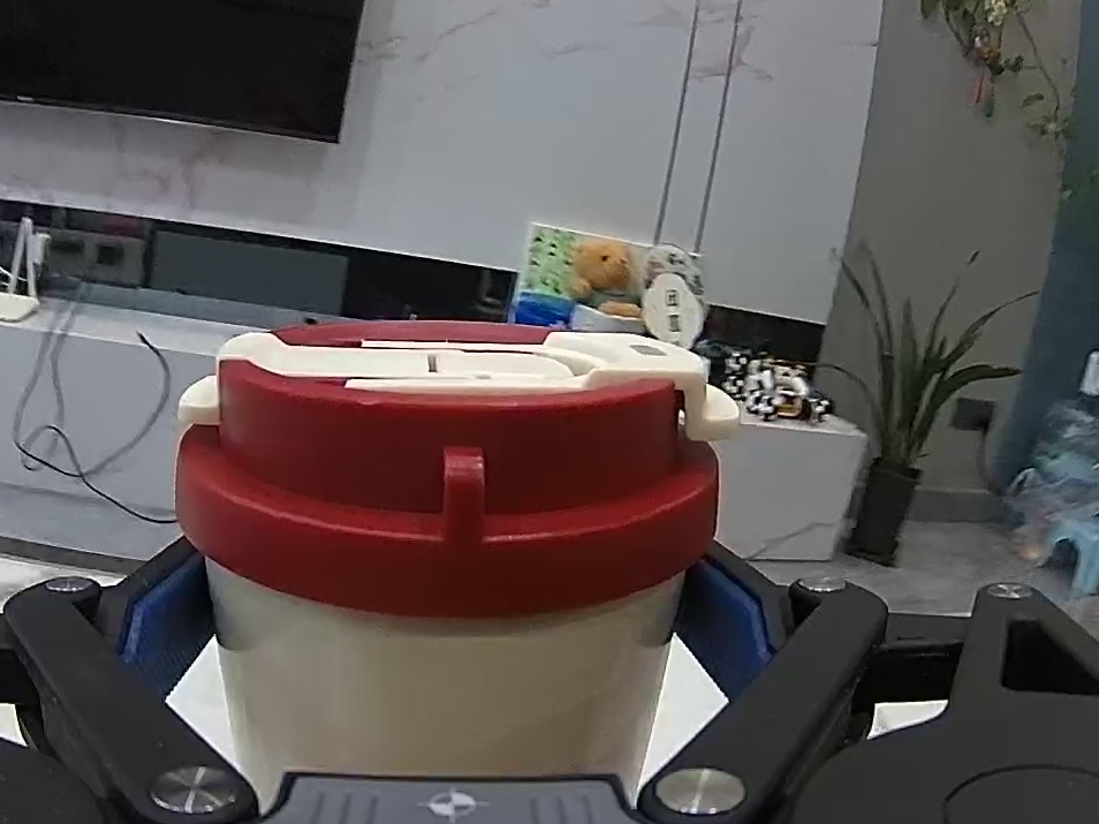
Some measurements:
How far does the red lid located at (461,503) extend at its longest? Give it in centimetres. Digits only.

7.0

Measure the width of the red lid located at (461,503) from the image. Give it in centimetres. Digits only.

2.5

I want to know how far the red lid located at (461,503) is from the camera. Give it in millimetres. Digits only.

92

